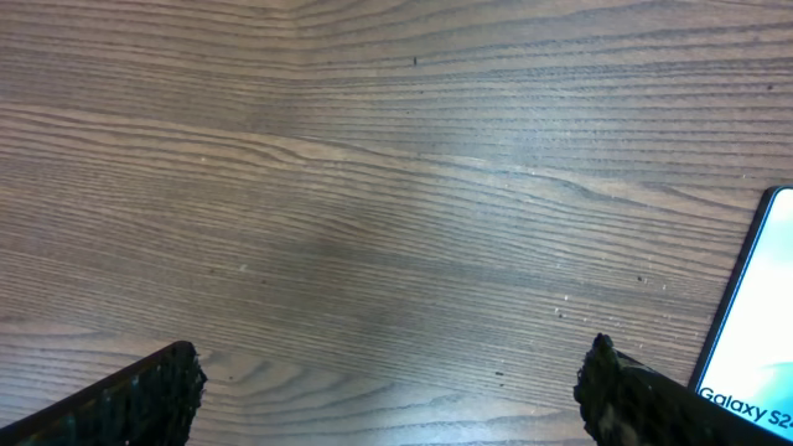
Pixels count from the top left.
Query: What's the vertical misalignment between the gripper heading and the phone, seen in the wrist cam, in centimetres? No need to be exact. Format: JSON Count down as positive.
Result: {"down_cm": 13}
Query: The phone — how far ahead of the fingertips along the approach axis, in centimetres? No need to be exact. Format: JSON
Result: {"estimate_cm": 12}
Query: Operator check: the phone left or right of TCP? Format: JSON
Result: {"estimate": "right"}
